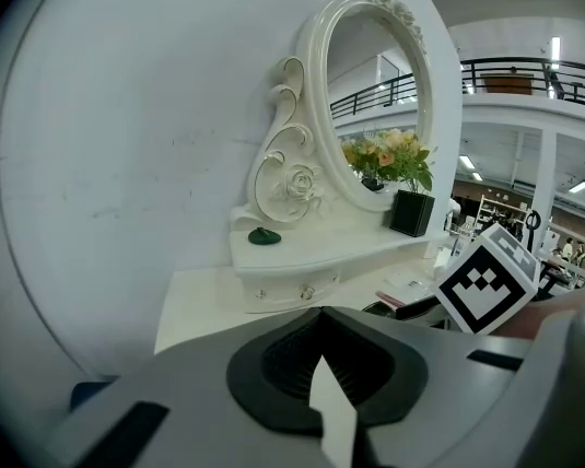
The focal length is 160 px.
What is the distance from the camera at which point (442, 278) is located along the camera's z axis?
0.106m

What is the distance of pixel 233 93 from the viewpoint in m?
0.243

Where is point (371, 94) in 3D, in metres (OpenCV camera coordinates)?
(2.057, -3.880, 3.380)

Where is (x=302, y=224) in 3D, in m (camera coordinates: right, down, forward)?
(0.020, -0.020, 0.346)

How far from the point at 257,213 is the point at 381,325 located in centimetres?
26.5

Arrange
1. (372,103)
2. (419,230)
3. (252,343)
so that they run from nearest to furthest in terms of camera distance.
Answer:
(252,343), (419,230), (372,103)

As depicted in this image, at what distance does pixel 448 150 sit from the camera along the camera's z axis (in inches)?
21.69

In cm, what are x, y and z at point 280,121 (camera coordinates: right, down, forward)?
(-2.6, -19.7, 25.9)

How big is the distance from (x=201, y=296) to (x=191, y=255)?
0.314 ft

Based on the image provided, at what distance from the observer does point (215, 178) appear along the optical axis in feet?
0.950

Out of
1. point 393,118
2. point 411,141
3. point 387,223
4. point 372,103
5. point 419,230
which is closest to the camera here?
point 411,141

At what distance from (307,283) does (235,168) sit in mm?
243

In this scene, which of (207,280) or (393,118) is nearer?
(207,280)

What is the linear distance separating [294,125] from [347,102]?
526.0cm

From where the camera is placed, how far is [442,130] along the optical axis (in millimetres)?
446

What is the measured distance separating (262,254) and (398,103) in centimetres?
482.2

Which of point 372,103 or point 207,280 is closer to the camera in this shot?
point 207,280

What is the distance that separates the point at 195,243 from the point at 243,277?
0.579 feet

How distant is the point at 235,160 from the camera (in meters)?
0.292

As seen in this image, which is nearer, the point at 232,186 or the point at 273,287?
the point at 273,287

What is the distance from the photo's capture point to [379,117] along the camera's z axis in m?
3.376

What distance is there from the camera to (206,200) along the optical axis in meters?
0.295

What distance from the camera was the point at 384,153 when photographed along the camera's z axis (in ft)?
1.015
